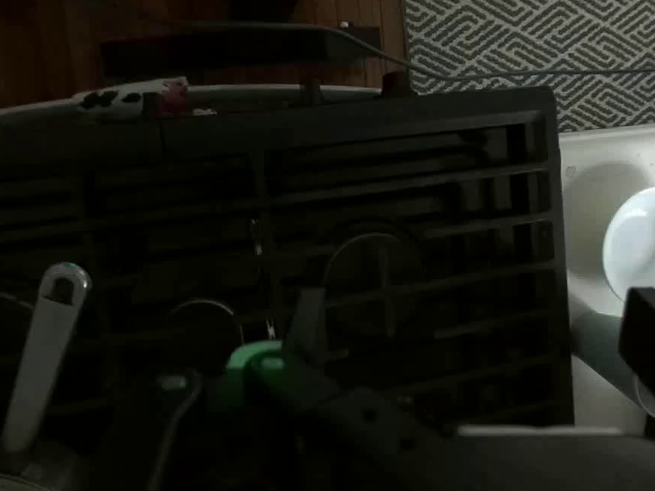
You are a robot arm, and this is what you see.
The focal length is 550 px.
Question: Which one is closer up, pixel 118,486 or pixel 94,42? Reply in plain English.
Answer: Comparing pixel 118,486 with pixel 94,42, the nearer to the camera is pixel 118,486.

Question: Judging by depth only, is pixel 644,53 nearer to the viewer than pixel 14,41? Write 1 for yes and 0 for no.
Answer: 0

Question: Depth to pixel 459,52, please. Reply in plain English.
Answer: In camera coordinates, pixel 459,52 has a depth of 1.48 meters.

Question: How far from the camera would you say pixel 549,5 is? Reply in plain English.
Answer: The distance from the camera to pixel 549,5 is 1.50 meters.

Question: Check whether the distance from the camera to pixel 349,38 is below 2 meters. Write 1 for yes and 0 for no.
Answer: 1

